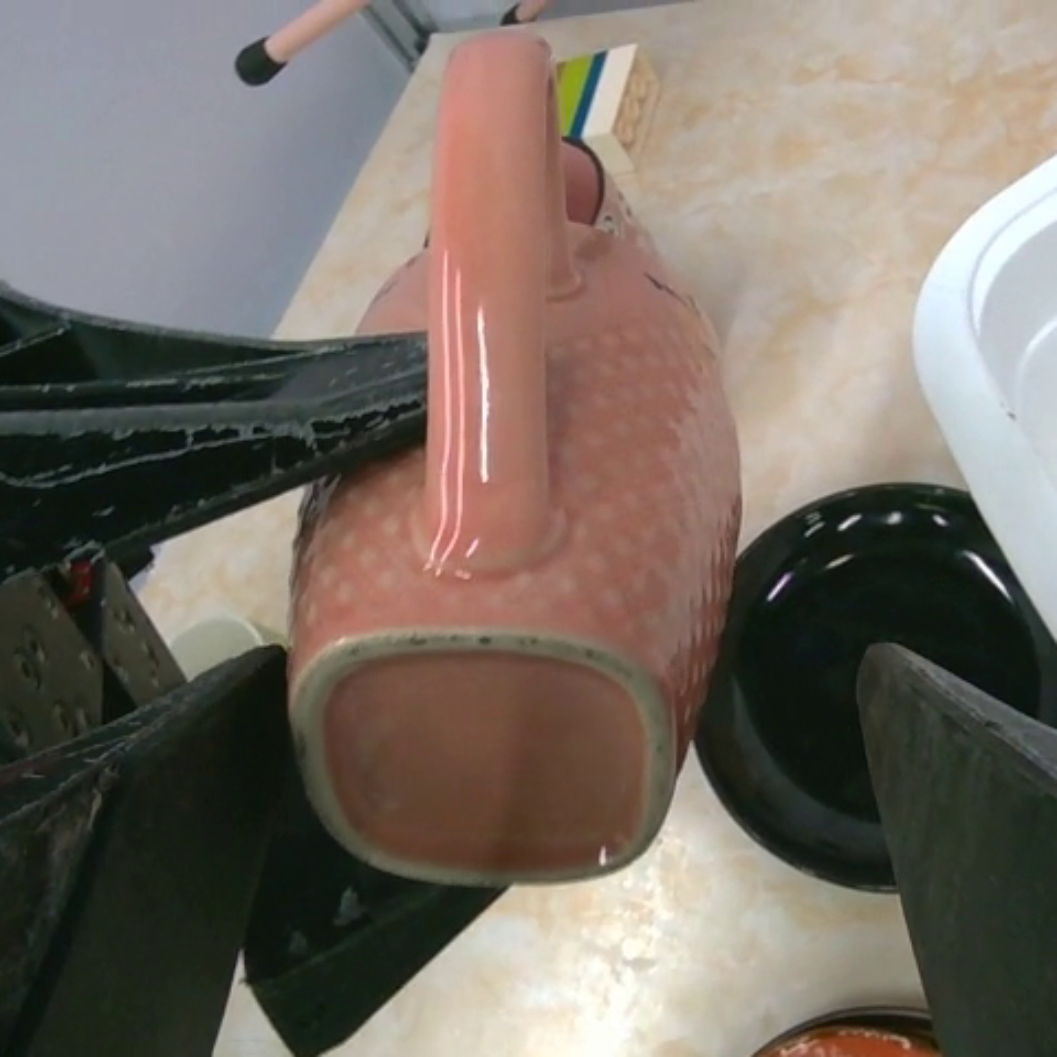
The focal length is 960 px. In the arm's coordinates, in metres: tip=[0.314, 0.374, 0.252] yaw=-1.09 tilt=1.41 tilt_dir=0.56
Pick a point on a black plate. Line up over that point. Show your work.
Black plate: at (877, 567)
Spot straight below the gripper: (576, 666)
Error right in the picture: about 0.014 m
Error up in the picture: about 0.116 m
Picture right, in the arm's axes = (cos(yaw), sin(yaw)) = (cos(-1.09), sin(-1.09)) = (0.462, -0.887)
Picture up, in the arm's axes = (-sin(yaw), cos(yaw)) = (0.887, 0.462)
Move = error right * picture right + error up * picture up = 0.014 * (0.462, -0.887) + 0.116 * (0.887, 0.462) = (0.109, 0.041) m
New position = tip + move = (0.314, 0.374) + (0.109, 0.041) = (0.423, 0.415) m
Distance to move = sqrt(0.109^2 + 0.041^2) = 0.116 m
Already lined up (within 0.02 m)? 0.116 >= 0.02, so no
